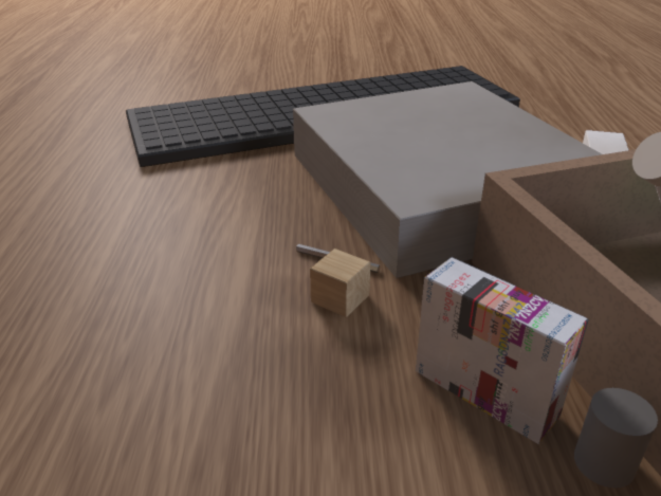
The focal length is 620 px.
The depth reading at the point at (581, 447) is 31.5 cm.
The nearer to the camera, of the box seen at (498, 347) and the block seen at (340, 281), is the box.
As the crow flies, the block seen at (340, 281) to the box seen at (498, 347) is 12.0 cm.
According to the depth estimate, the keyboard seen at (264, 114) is 68.3 cm from the camera.
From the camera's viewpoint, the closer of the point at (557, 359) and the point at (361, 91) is the point at (557, 359).
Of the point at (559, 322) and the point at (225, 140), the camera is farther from the point at (225, 140).
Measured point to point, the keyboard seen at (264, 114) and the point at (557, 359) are 46.9 cm apart.
